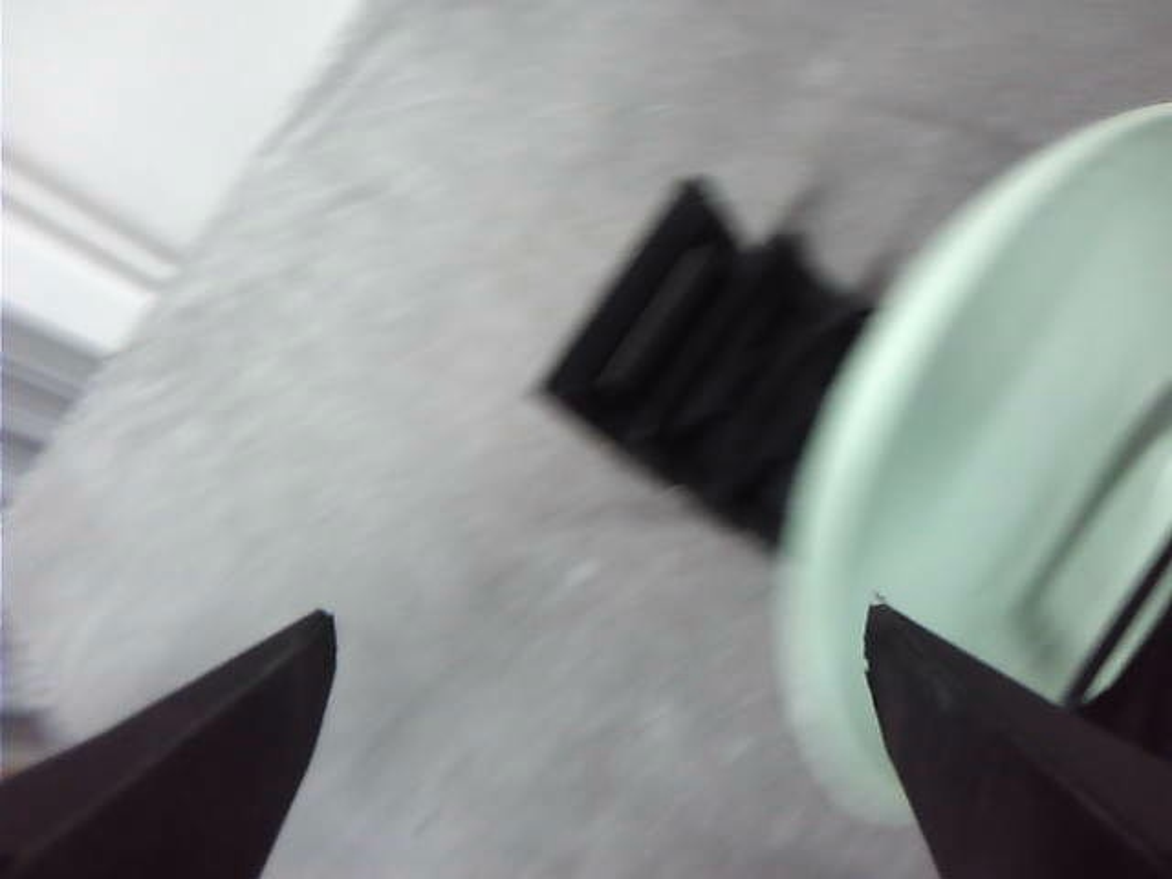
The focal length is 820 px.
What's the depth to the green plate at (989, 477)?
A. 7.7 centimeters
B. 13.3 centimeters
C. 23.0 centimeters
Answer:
C.
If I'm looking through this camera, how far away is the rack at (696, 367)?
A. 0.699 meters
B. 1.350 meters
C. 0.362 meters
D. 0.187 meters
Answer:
C.
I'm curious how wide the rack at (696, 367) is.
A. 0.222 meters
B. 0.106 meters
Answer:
B.
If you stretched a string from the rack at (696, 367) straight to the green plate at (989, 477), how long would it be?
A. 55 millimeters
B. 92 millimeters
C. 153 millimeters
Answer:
C.
